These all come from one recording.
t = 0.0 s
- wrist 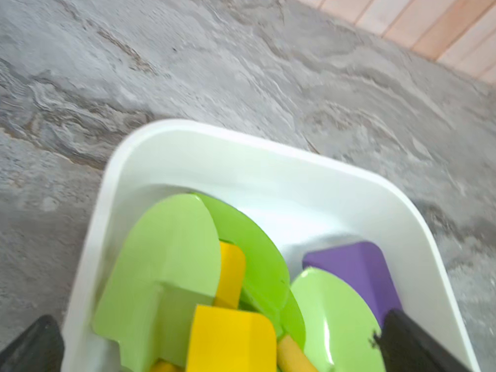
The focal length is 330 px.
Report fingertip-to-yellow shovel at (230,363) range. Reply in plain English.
The yellow shovel at (230,363) lies roughly 9.8 centimeters from the fingertips.
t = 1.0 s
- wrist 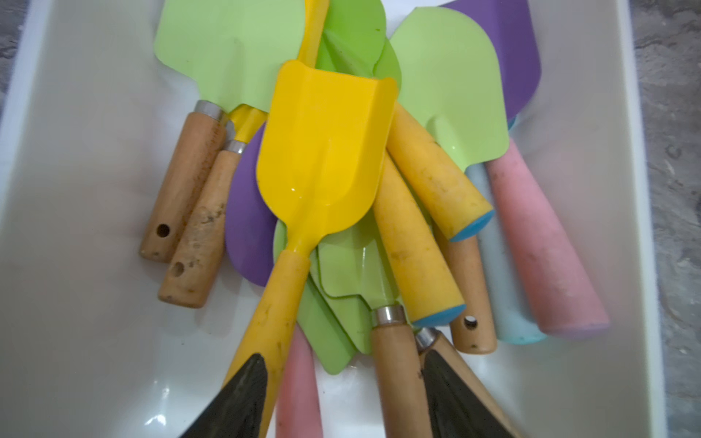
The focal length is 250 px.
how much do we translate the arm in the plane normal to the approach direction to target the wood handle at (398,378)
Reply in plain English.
Lining the jaws up with the wood handle at (398,378) requires a translation of 2.6 centimeters to the right and 2.6 centimeters down.
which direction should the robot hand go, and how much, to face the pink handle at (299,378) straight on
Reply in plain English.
The in-plane displacement between the gripper axis and the pink handle at (299,378) amounts to 2.2 centimeters to the left and 3.1 centimeters down.
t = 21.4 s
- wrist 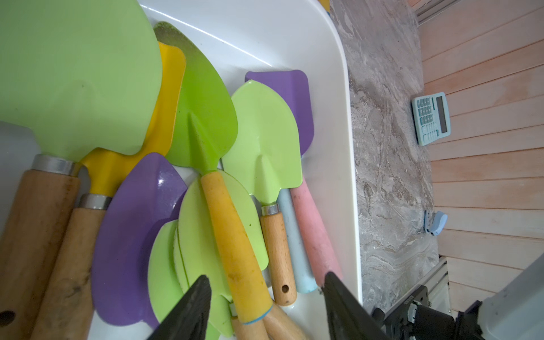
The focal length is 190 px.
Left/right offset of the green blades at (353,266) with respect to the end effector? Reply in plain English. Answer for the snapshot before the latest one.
To line the gripper up with the green blades at (353,266), it needs to move 0.5 centimeters to the right.
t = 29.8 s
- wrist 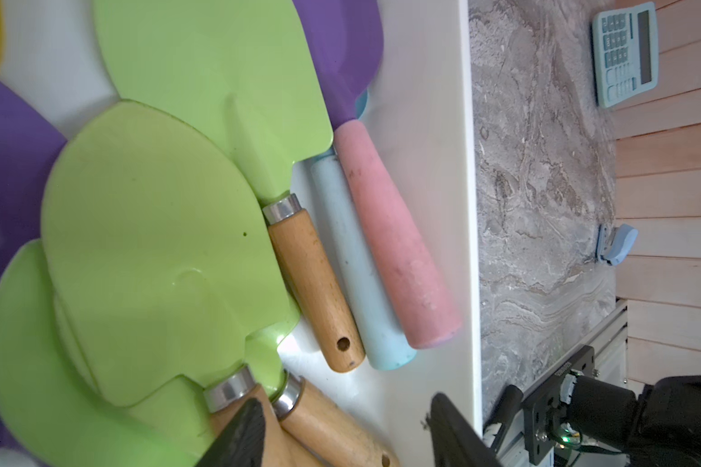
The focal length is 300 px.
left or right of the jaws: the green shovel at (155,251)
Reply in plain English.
Relative to the end effector, the green shovel at (155,251) falls on the left.
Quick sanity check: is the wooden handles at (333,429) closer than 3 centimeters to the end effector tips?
No.
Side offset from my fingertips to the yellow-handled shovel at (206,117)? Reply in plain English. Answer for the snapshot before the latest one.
Seen from the wrist camera, the yellow-handled shovel at (206,117) is offset from the fingertips by 5.0 centimeters to the left.
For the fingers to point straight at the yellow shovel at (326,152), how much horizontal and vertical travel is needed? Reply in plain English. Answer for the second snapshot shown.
The horizontal and vertical correction to target the yellow shovel at (326,152) is 0.9 centimeters to the left and 6.2 centimeters up.
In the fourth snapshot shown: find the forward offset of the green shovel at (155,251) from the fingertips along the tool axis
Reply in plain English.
The forward offset of the green shovel at (155,251) from the gripper's fingertips along the tool axis is 3.4 centimeters.
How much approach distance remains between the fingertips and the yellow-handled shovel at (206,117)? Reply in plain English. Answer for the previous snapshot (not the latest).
The forward offset of the yellow-handled shovel at (206,117) from the gripper's fingertips along the tool axis is 9.5 centimeters.
